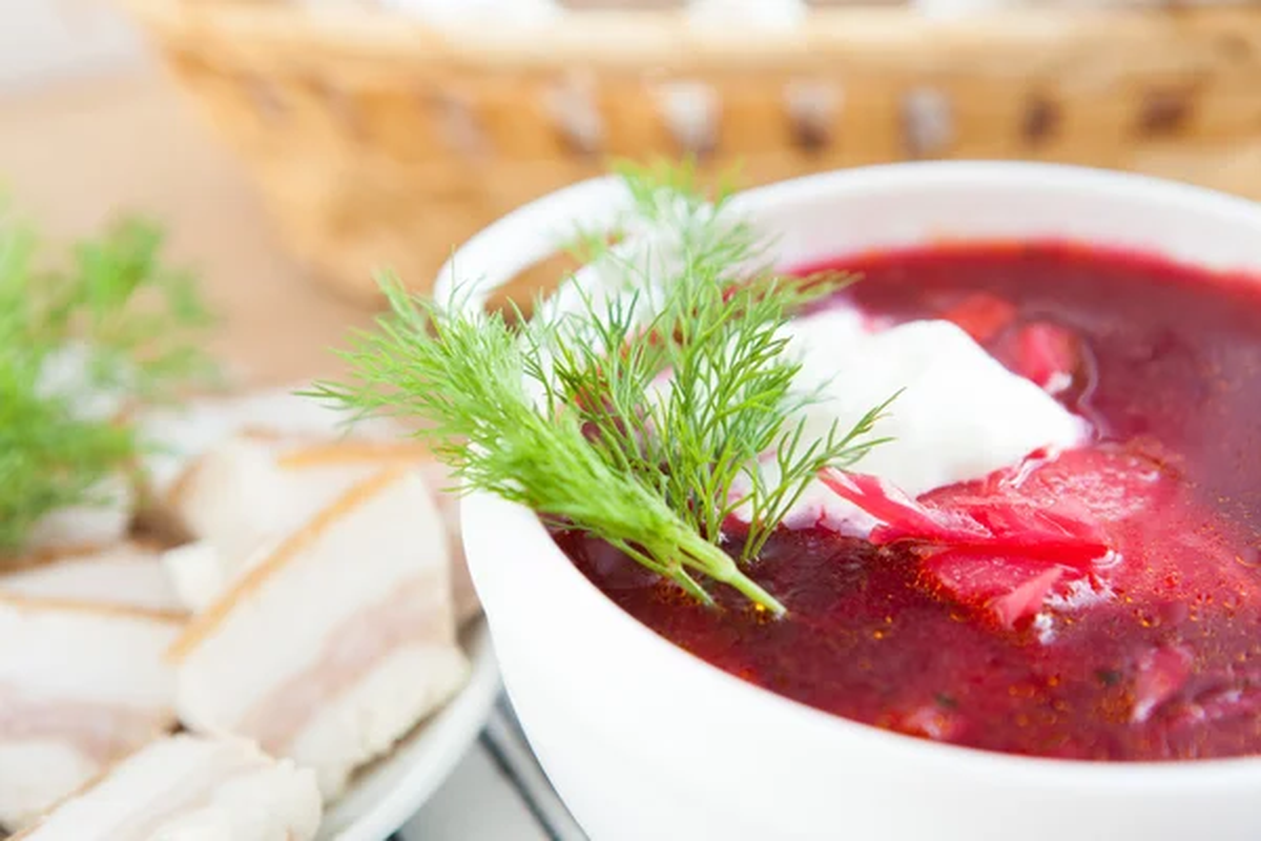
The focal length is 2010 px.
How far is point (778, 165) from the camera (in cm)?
35.9
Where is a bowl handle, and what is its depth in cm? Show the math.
Pixel: (528, 240)
Edge pixels: (433, 295), (623, 183)
Size in pixels = sqrt((623 - 433)^2 + (295 - 183)^2) = 221 px
True size: about 3.0 cm
Distance from the camera = focal length * true size / size in pixels = 2010 * 3.0 / 221 = 27.3 cm
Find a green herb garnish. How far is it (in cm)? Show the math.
Pixel: (616, 398)
Edge pixels: (318, 385), (881, 411)
Size in pixels = sqrt((881 - 318)^2 + (411 - 385)^2) = 564 px
True size: about 6.8 cm
Distance from the camera = focal length * true size / size in pixels = 2010 * 6.8 / 564 = 24.2 cm
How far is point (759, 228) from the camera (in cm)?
28.4
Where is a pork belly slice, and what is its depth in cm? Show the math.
Pixel: (333, 633)
Edge pixels: (240, 734), (438, 516)
Size in pixels = sqrt((438 - 240)^2 + (734 - 516)^2) = 294 px
True size: about 4.1 cm
Distance from the camera = focal length * true size / size in pixels = 2010 * 4.1 / 294 = 28.0 cm
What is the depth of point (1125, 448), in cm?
25.3
